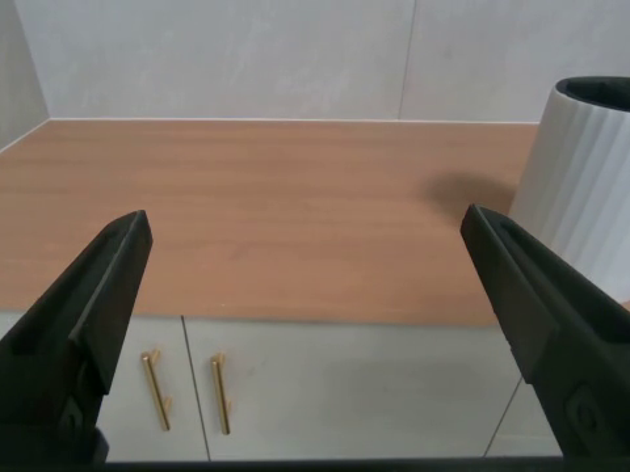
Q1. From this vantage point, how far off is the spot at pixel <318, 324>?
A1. 18.0 inches.

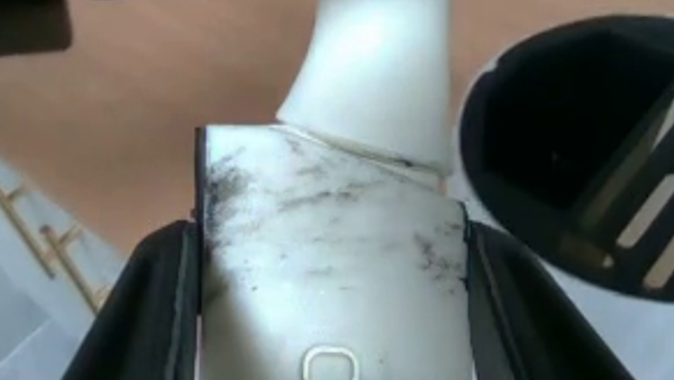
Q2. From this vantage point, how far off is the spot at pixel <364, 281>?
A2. 4.9 inches.

